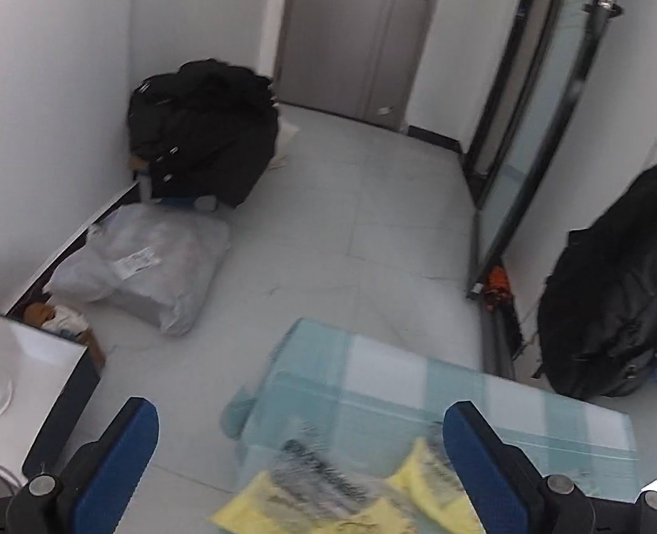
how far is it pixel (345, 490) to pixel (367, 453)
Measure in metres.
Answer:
0.044 m
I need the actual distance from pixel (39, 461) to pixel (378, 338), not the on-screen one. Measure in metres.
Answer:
0.786 m
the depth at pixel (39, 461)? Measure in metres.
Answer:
0.374 m
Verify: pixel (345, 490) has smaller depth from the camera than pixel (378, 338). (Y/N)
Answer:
Y
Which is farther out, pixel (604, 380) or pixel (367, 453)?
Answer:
pixel (604, 380)
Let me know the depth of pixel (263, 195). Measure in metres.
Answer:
1.354 m
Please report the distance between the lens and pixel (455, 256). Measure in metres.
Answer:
1.327 m
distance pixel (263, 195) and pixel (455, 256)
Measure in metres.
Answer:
0.717 m
